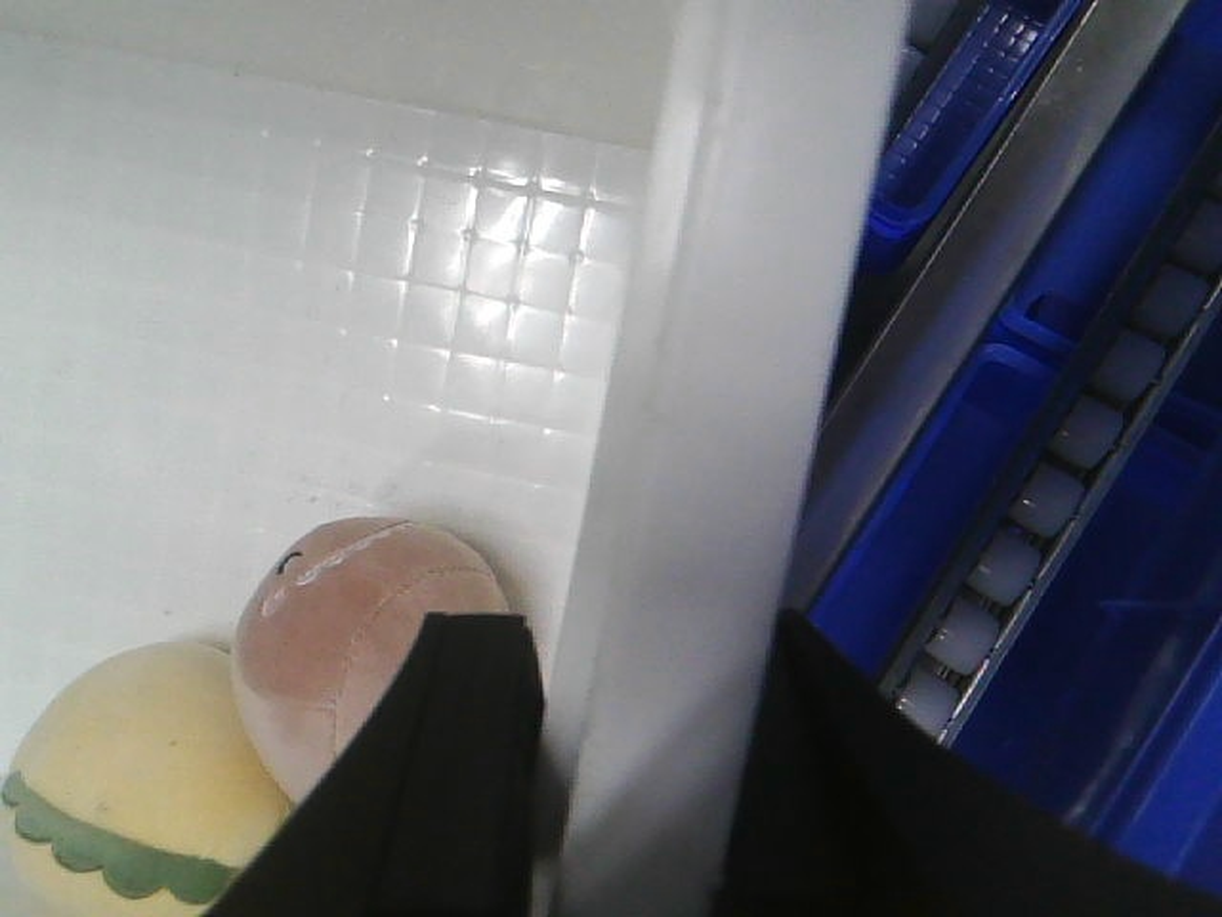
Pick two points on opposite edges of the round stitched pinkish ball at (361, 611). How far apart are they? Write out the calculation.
Real size ≈ 7.1 cm
Edges: (243, 720), (448, 533)
Size in pixels = √((448 - 243)² + (720 - 533)²) = 277 px
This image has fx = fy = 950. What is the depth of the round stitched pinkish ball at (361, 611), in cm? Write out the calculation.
Distance from the camera = focal length · real size / size in pixels = 950 · 7.1 / 277 = 24.4 cm
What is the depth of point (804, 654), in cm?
9.6
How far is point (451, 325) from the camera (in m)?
0.298
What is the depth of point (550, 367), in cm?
29.4
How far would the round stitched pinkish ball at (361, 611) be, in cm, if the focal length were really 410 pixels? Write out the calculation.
Distance from the camera = focal length · real size / size in pixels = 410 · 7.1 / 277 = 10.5 cm
